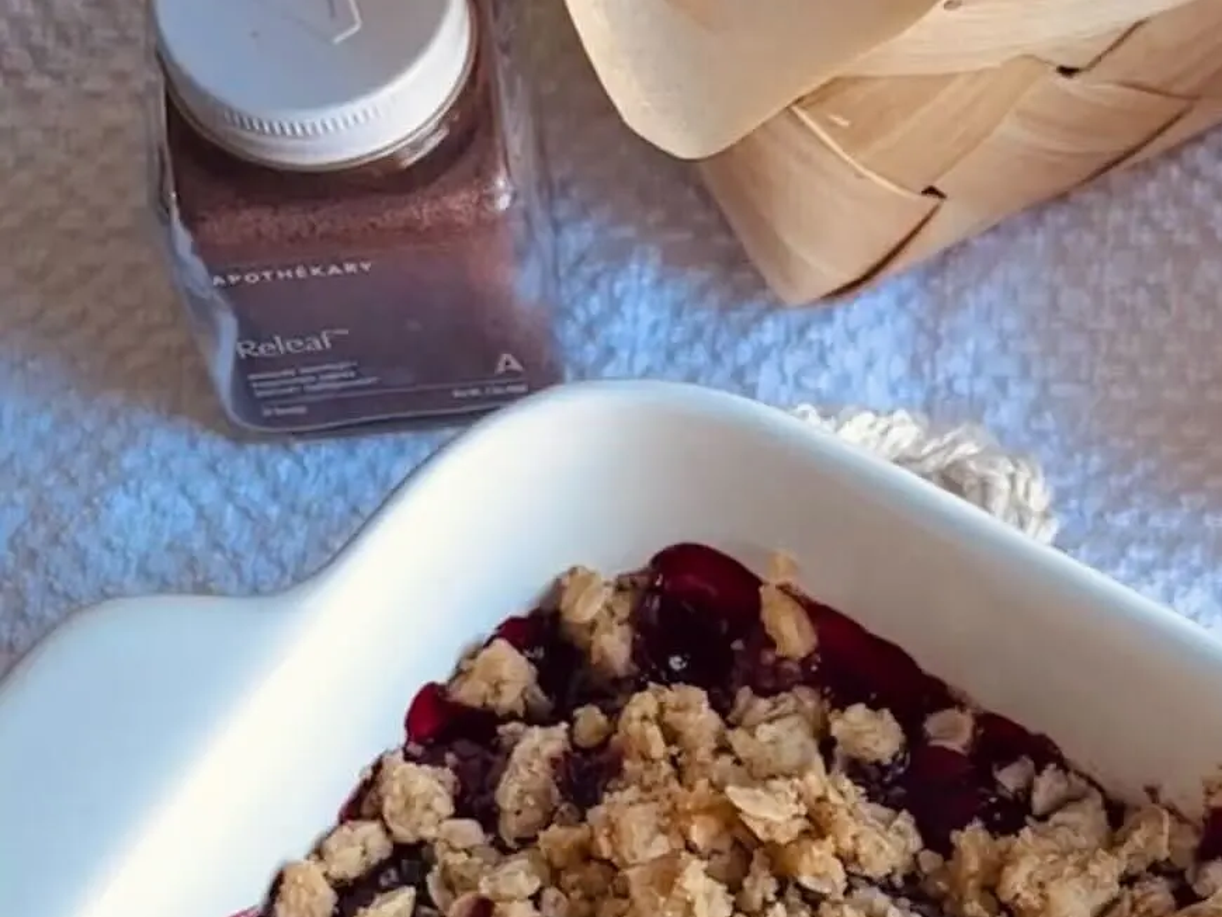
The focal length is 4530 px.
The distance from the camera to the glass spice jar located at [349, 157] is 561 millimeters.
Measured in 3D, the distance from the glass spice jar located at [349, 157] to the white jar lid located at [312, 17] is 18 millimeters.
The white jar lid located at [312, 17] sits 557 millimeters from the camera.
